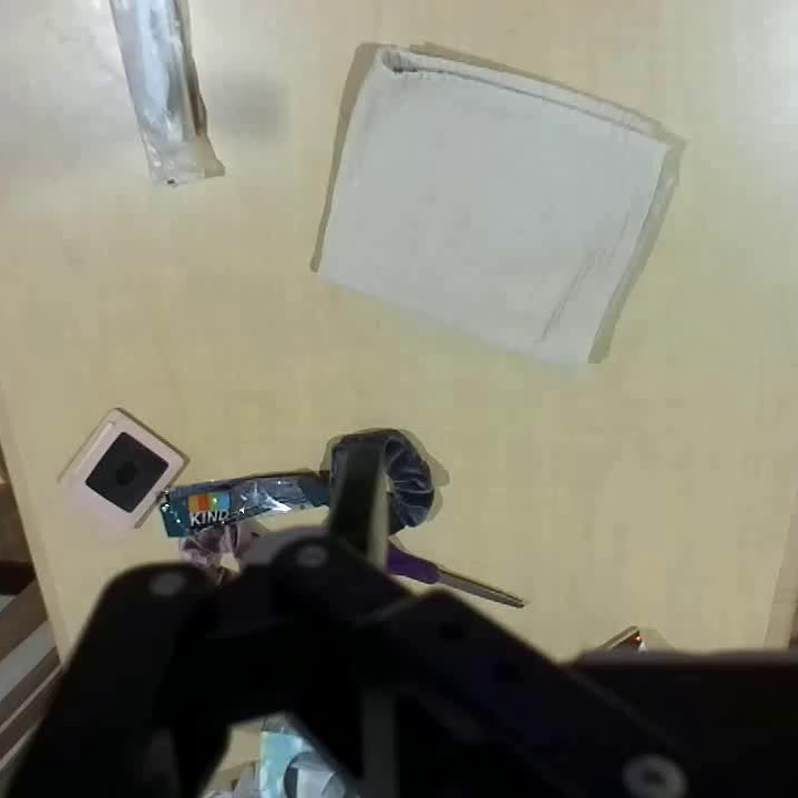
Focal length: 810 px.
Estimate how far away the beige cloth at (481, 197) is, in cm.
59.2
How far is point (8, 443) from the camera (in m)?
0.77
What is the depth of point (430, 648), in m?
0.09
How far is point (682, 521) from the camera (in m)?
0.70
